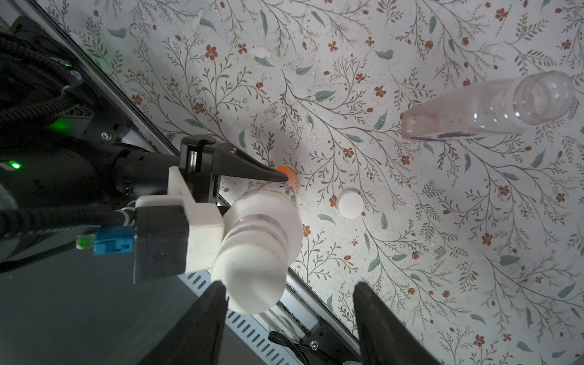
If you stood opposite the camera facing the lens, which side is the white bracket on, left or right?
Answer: right
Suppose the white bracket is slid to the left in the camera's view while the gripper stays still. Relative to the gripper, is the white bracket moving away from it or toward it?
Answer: away from it
